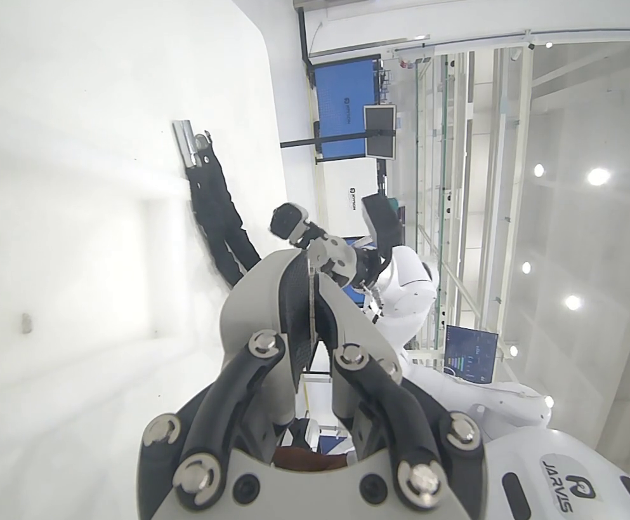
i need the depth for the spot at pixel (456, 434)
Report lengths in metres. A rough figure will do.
That's 0.07 metres.
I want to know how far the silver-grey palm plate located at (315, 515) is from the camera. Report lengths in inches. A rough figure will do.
Its depth is about 2 inches.
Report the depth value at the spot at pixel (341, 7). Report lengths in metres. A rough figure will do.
That's 3.45 metres.
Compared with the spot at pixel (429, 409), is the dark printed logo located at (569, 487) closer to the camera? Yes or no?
No.
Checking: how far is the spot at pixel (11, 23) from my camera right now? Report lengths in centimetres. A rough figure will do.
Approximately 17 centimetres.
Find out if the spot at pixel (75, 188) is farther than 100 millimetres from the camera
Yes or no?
Yes.
